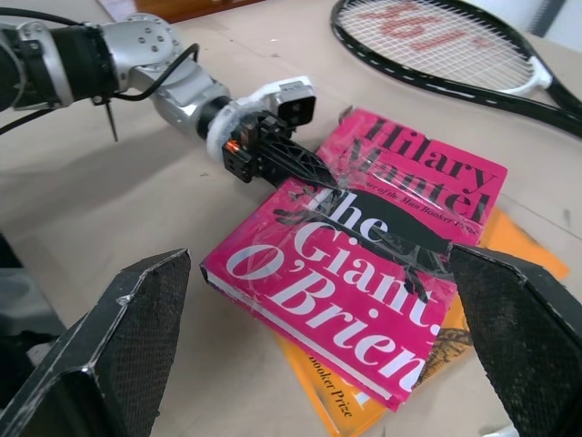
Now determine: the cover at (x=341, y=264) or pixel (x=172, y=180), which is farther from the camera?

Pixel (x=172, y=180)

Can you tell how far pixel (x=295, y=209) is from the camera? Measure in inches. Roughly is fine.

12 in

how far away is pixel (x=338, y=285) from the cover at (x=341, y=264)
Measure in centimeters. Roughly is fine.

2 cm

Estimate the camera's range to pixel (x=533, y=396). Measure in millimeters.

67 mm

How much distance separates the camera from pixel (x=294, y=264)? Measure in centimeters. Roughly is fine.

26 cm

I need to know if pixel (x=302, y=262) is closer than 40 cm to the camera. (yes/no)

Yes

